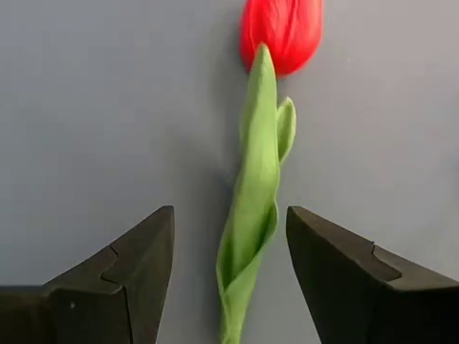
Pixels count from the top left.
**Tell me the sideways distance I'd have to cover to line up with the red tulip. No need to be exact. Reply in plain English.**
Seen from the wrist camera, the red tulip is offset from the fingertips by 2 centimetres to the right.

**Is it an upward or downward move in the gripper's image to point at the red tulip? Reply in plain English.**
Aiming the end effector at the red tulip requires, in the camera image, a move up.

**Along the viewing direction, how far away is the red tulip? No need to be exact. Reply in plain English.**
The z-distance from the camera to the red tulip is 13 centimetres.

